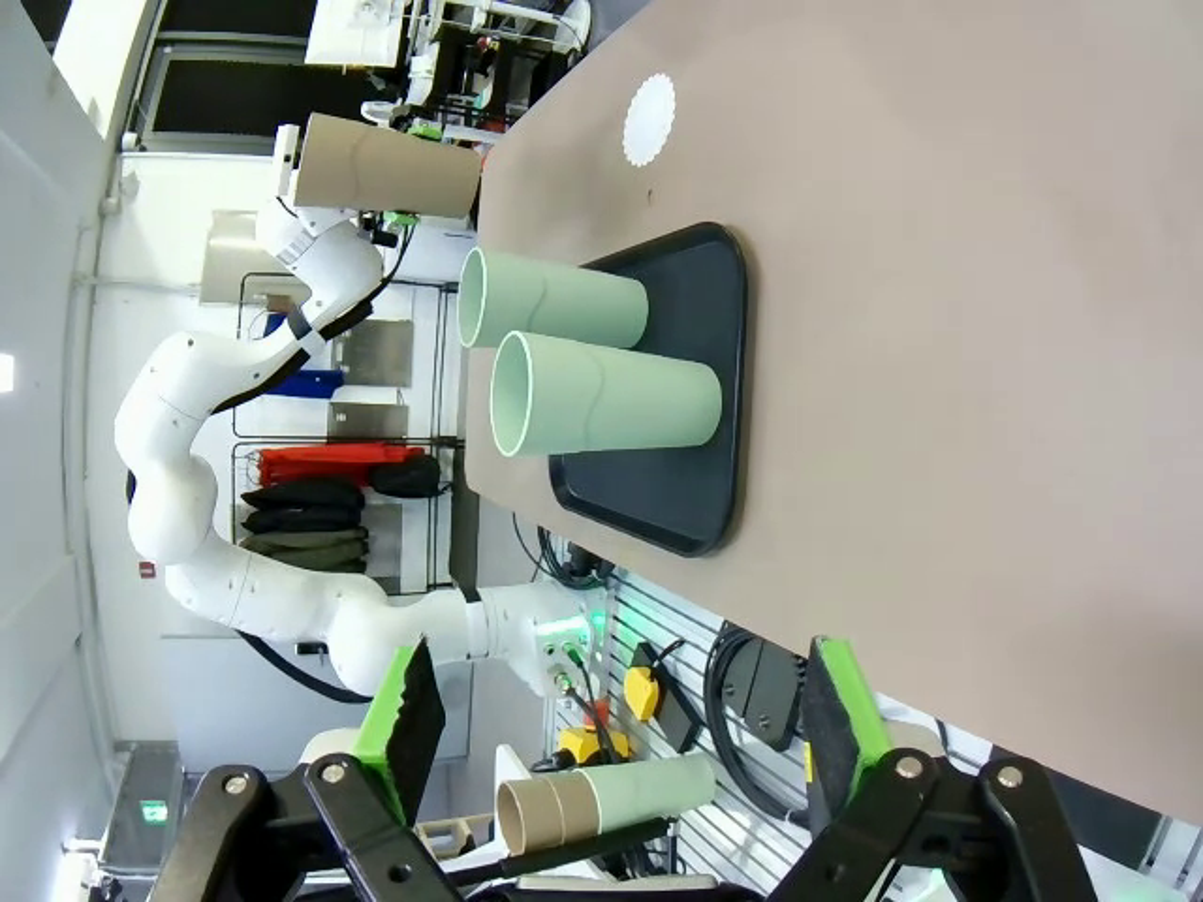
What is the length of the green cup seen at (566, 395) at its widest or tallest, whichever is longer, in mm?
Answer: 172 mm
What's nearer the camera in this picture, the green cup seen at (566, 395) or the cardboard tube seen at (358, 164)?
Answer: the green cup
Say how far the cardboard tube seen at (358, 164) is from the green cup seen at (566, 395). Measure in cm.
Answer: 29.1 cm
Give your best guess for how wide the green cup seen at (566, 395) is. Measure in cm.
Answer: 7.0 cm
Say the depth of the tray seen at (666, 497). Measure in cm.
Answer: 58.3 cm
